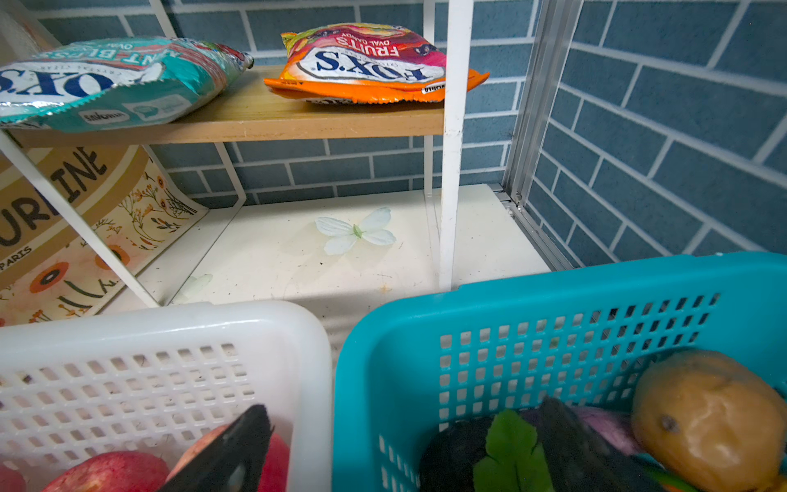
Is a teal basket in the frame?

yes

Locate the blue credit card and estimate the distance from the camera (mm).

The camera can't see the blue credit card from here.

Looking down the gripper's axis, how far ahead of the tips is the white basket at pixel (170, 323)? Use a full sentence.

Measured along the approach axis, the fingertips are short of the white basket at pixel (170, 323) by 47 millimeters.

